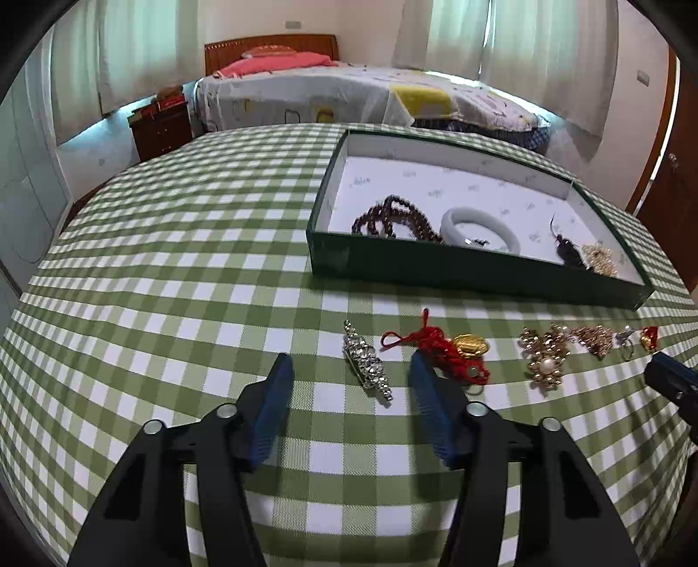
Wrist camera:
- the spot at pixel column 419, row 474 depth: 9.5 centimetres
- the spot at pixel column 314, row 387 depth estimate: 12.2 centimetres
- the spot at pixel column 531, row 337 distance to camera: 13.6 centimetres
